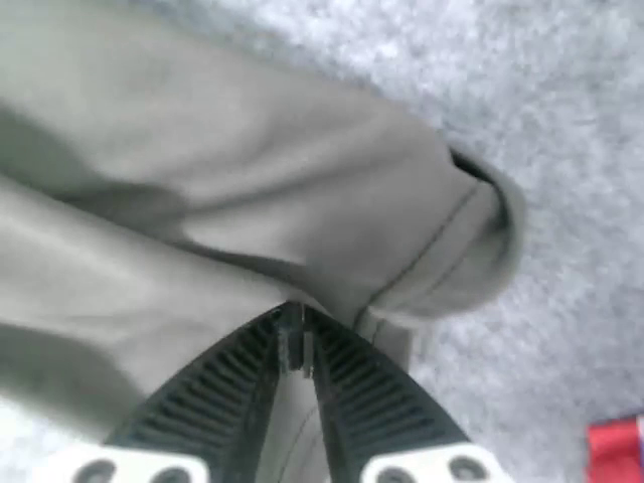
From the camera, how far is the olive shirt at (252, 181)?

4.6 inches

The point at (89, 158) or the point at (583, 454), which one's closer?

The point at (89, 158)

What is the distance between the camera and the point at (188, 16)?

4.2 inches

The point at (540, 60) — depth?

4.2 inches

